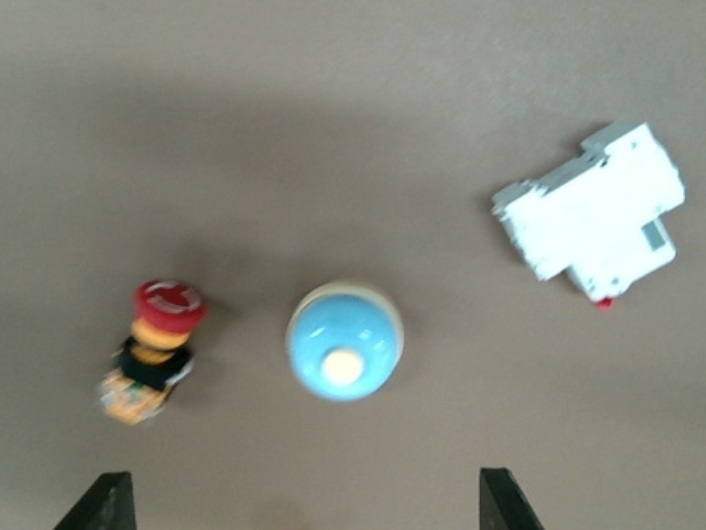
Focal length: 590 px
Please report the distance between the lens and the point at (155, 141). Use millimetres. Answer: 312 mm
How far is the point at (18, 278) from where the picture was taken (millimetres)? Answer: 335 mm
Checking: how far is the point at (454, 400) from my camera right now (millimetres)? Answer: 345 mm
How far from the camera would you say the point at (623, 319) is (millimetres)? Answer: 328 mm
Is the distance from the camera to the point at (390, 526) greater than the distance to the point at (331, 141)? Write 1 for yes and 0 for no. Answer: 1
